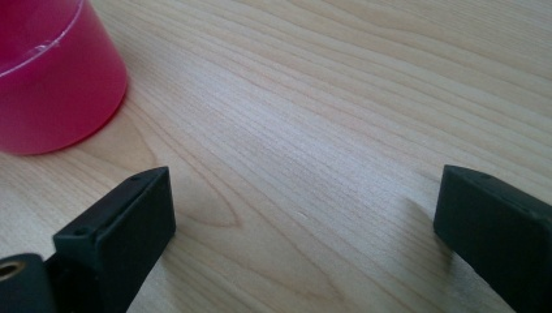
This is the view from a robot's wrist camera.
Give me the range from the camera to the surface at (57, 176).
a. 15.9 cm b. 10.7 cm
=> b
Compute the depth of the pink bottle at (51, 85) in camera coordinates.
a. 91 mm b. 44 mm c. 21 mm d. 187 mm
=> a
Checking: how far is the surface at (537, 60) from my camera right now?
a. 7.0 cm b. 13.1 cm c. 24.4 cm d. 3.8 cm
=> b
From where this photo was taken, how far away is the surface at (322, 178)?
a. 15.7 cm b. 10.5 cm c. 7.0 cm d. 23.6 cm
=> b
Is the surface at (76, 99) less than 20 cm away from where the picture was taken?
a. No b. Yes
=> b
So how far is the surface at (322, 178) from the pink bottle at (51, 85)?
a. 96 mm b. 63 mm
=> a
